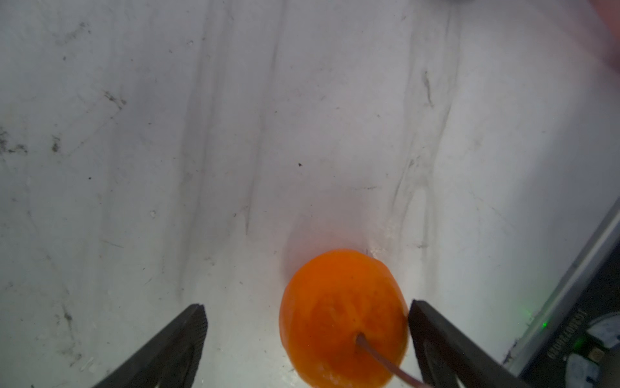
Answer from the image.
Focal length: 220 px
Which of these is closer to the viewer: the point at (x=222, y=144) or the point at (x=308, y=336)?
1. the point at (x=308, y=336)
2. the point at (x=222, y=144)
1.

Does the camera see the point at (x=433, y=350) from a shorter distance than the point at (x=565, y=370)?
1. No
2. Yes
2.

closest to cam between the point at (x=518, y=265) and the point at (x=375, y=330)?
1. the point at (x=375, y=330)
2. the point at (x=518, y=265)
1.

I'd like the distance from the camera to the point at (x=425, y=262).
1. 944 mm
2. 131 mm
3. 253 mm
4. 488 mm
2.

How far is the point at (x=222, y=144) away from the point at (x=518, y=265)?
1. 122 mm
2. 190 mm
2.

